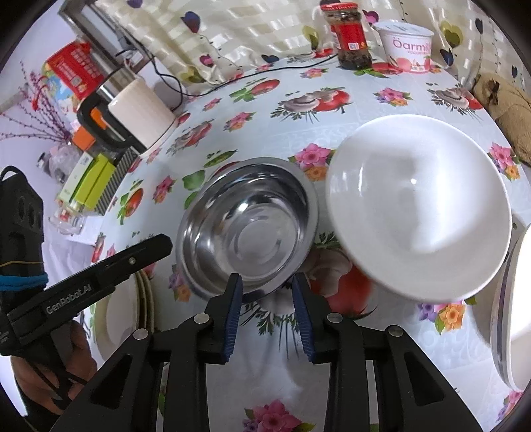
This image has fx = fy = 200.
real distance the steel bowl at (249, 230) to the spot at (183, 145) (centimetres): 27.5
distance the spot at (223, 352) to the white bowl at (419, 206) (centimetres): 14.3
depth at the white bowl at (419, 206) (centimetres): 11.1
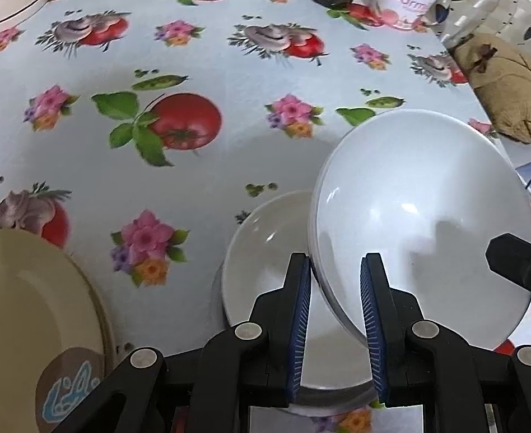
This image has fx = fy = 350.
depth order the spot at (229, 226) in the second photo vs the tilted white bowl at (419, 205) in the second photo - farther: spot at (229, 226) in the second photo
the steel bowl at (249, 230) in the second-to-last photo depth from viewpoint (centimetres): 18.5
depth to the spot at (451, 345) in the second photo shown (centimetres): 6.8
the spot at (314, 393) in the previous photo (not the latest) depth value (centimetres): 10.9
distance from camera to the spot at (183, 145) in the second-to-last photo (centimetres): 35.5
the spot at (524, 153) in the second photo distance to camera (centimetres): 60.1
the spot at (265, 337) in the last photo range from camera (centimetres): 8.2
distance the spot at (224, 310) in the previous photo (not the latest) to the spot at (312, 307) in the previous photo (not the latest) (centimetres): 4.0
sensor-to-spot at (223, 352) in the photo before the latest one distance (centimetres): 6.3
